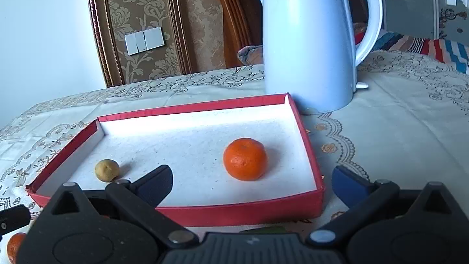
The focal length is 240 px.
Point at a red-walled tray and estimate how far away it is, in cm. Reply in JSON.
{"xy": [240, 213], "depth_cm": 16.7}
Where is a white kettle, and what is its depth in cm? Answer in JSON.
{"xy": [308, 32], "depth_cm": 31.8}
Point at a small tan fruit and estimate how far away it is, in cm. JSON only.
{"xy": [107, 169], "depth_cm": 23.5}
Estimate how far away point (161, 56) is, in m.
1.022
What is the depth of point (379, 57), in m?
0.577
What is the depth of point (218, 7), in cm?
121.2
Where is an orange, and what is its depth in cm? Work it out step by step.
Location: (245, 158)
Endpoints: (222, 159), (268, 159)
Apparent size = 268 − 222 = 46 px
True size ≈ 4.2 cm
Depth = focal length × true size / apparent size = 240 × 4.2 / 46 = 21.9 cm
